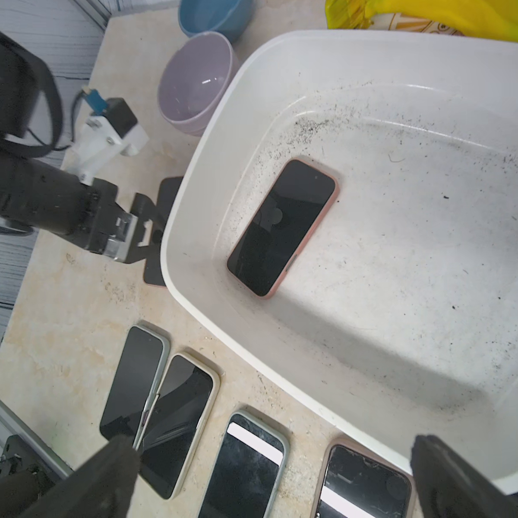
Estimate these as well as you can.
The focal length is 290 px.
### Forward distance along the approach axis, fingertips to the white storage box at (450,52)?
0.209 m

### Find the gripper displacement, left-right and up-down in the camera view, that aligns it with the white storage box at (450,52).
0.132 m right, 0.129 m up

